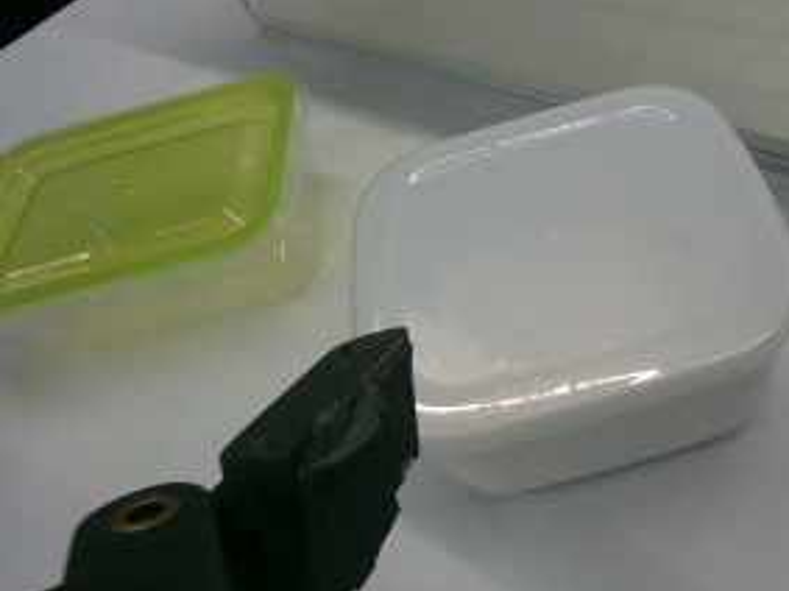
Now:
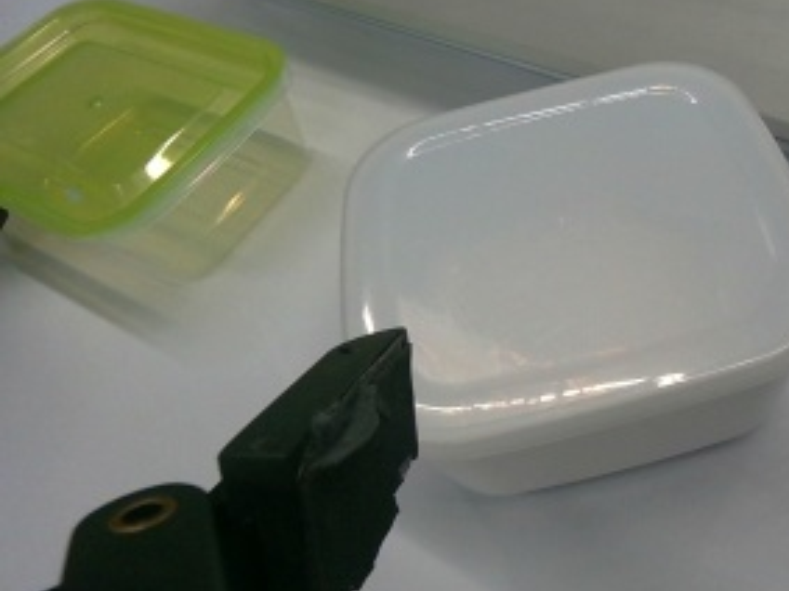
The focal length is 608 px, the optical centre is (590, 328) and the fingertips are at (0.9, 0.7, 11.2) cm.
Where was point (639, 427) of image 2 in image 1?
[630, 422]
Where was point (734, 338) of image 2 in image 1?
[712, 334]
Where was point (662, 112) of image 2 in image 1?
[644, 131]
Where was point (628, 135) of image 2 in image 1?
[613, 153]
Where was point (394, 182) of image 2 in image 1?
[400, 204]
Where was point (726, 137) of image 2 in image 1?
[702, 152]
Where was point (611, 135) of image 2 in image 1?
[598, 153]
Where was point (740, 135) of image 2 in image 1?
[716, 149]
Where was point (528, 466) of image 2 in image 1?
[527, 464]
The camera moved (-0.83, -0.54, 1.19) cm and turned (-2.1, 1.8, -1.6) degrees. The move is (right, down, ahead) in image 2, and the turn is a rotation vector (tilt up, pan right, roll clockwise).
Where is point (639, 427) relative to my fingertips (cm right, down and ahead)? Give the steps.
Same point in image 1: (630, 422)
Lens distortion: small
Corrected for the turn = (630, 422) rotated by (2.1, -1.8, 1.6) degrees = (608, 400)
Disparity in x = 608 - 639 = -31 px
Pixels from centre = 608 - 590 = 18 px
Depth = (focal length * move right - pixels from centre * move ahead) / disparity = (608 * (-0.83) - 18 * 1.19) / (-31) = (-504.64 - 21.42) / (-31) = -526.06 / (-31) = 17.0 cm
Right of the camera = (x - centre x) * depth / focal length = (639 - 590) * 17.0 / 608 = 1.4 cm
Down from the camera = (y - centre y) * depth / focal length = (427 - 328) * 17.0 / 608 = 2.8 cm
From the fingertips = (right, down, depth) - fingertips = (1.4, 2.8, 17.0) - (0.9, 0.7, 11.2) = (0.5, 2.1, 5.8) cm
Between the fingers? no
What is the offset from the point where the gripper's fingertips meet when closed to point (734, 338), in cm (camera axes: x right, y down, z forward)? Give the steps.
Same point in image 1: (712, 334)
Lens distortion: small
Corrected for the turn = (712, 334) rotated by (2.1, -1.8, 1.6) degrees = (692, 315)
Disparity in x = 692 - 734 = -42 px
Pixels from centre = 692 - 590 = 102 px
Depth = (focal length * move right - pixels from centre * move ahead) / disparity = (608 * (-0.83) - 102 * 1.19) / (-42) = (-504.64 - 121.38) / (-42) = -626.02 / (-42) = 14.9 cm
Right of the camera = (x - centre x) * depth / focal length = (734 - 590) * 14.9 / 608 = 3.5 cm
Down from the camera = (y - centre y) * depth / focal length = (338 - 328) * 14.9 / 608 = 0.2 cm
From the fingertips = (right, down, depth) - fingertips = (3.5, 0.2, 14.9) - (0.9, 0.7, 11.2) = (2.6, -0.5, 3.7) cm
Between the fingers? no
